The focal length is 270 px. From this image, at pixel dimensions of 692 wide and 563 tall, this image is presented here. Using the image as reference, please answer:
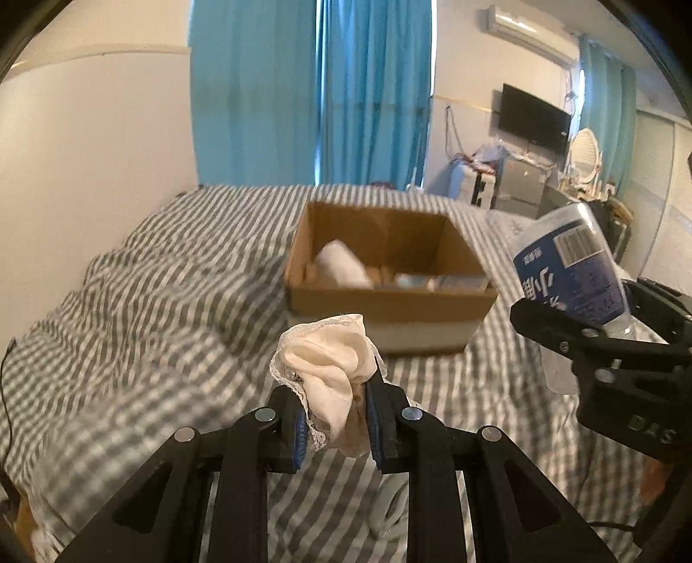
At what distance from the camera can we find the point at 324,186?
0.677 m

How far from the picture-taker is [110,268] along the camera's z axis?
359 millimetres

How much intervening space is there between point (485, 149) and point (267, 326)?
2.172 meters

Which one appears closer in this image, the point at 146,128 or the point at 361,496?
the point at 361,496

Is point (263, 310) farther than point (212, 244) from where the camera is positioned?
No

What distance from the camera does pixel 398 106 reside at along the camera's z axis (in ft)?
5.720

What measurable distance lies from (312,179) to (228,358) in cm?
207.3

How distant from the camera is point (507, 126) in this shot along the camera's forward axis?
1462 millimetres

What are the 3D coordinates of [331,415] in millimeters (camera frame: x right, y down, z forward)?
(-1, 41, 84)

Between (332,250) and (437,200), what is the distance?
1.406 feet

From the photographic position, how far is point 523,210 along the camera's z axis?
5.111 feet

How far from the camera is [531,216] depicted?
5.138 ft

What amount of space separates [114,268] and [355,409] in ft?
1.650

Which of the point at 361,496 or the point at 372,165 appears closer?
the point at 361,496

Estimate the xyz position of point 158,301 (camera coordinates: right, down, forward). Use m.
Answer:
(-0.229, 0.007, 0.288)

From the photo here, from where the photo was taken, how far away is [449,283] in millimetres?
320

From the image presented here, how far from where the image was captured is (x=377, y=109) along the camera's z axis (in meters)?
1.792
